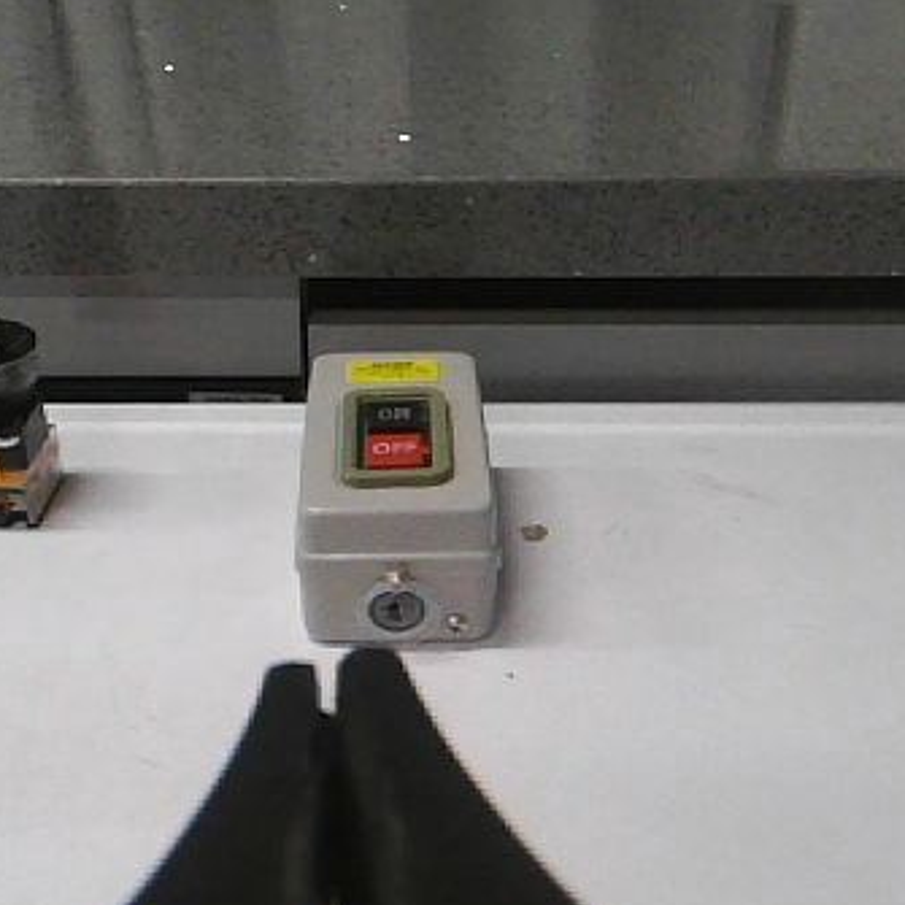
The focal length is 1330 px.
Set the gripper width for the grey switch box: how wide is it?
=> ~2.2 in
